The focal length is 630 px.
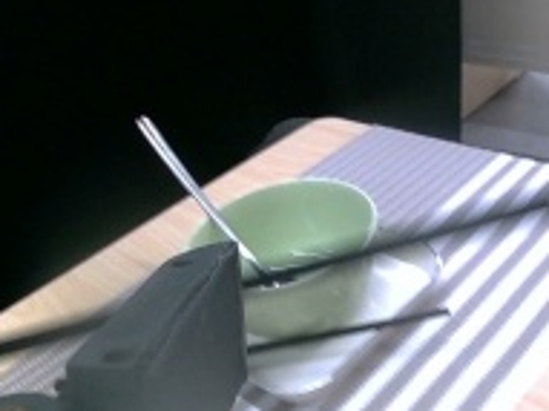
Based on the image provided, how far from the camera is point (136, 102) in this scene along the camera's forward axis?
1339 millimetres

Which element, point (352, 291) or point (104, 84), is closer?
point (352, 291)

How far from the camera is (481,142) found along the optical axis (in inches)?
72.49

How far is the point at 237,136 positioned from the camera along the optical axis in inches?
60.69

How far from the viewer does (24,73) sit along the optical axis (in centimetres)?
117.6

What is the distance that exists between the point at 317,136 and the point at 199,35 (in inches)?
32.59

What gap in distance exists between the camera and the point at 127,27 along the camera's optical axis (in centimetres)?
129.0

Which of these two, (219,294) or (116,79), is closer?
(219,294)

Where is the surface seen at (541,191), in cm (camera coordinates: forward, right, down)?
(47.3, 21.4, -1.2)

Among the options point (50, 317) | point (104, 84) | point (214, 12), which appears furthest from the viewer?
point (214, 12)

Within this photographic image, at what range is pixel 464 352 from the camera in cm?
35.6

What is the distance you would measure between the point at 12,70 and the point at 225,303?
3.882ft

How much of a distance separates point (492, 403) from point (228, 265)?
0.286 m

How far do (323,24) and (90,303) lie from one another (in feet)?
3.907

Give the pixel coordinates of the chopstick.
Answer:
[435, 234]

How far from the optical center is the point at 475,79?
198.5 centimetres

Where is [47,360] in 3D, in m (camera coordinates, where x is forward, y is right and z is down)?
(0.456, -0.151, 0.107)

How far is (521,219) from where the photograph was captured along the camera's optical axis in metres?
0.447
